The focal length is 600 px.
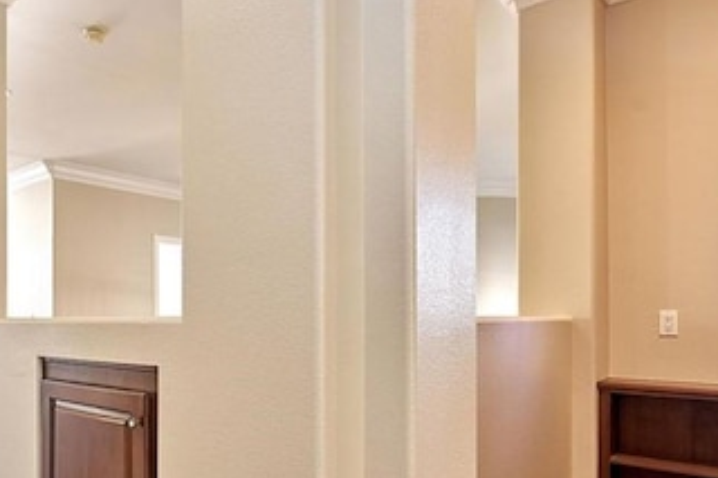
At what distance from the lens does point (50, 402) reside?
168 centimetres

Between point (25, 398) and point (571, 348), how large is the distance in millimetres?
2246

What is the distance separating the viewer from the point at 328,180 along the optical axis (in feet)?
3.99

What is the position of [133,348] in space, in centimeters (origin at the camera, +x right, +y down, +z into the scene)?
(-59, 29, 146)

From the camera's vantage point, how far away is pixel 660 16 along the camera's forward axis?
307 centimetres

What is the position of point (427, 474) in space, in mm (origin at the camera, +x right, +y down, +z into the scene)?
(131, 479, 1199)

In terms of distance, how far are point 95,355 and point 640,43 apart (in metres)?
2.75

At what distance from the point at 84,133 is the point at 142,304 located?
95.6 inches

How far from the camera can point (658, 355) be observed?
288 cm

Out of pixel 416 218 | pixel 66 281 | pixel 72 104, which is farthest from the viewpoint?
pixel 66 281

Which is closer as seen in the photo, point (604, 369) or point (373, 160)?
point (373, 160)

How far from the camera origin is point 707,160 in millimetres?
2901

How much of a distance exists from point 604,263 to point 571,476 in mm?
969

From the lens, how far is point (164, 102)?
14.7ft

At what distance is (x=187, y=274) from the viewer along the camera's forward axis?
1.34 metres

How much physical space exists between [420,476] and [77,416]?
1038 mm

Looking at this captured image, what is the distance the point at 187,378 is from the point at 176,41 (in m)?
2.71

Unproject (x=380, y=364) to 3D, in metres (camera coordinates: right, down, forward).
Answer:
(0.03, 0.25, 1.19)

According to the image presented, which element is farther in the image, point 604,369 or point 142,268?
point 142,268

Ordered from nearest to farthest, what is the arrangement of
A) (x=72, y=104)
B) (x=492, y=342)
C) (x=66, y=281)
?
(x=492, y=342), (x=72, y=104), (x=66, y=281)

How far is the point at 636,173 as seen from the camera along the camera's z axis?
9.92 ft

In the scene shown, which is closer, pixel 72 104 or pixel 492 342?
pixel 492 342

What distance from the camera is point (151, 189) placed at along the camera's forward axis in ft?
23.1
